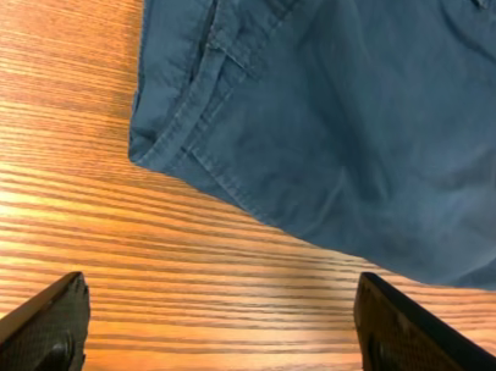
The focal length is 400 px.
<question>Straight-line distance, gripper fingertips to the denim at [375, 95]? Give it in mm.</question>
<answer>185</answer>
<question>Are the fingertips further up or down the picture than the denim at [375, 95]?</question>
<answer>down</answer>
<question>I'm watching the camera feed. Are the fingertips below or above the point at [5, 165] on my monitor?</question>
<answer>below</answer>
